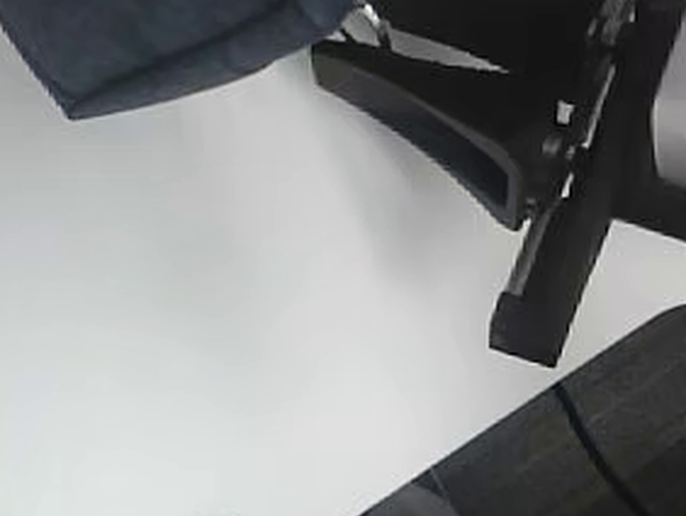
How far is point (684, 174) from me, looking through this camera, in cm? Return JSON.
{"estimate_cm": 25.1}

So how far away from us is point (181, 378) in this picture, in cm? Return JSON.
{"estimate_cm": 37.5}

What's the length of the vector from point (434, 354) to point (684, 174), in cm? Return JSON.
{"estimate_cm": 17.6}

